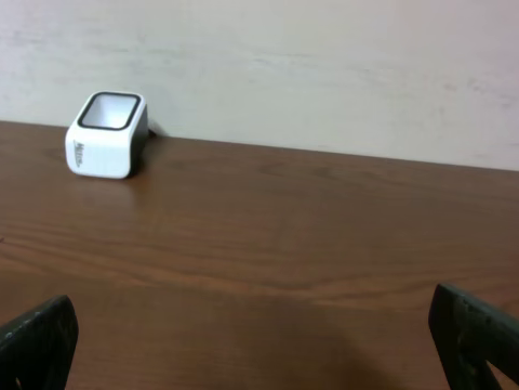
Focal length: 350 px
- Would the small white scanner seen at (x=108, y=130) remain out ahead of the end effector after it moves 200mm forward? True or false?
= True
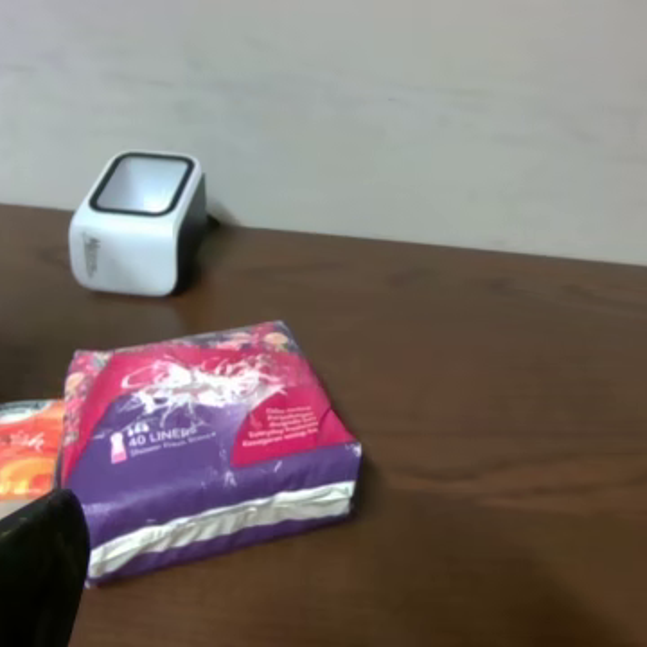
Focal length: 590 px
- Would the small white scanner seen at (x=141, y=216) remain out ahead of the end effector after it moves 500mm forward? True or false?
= False
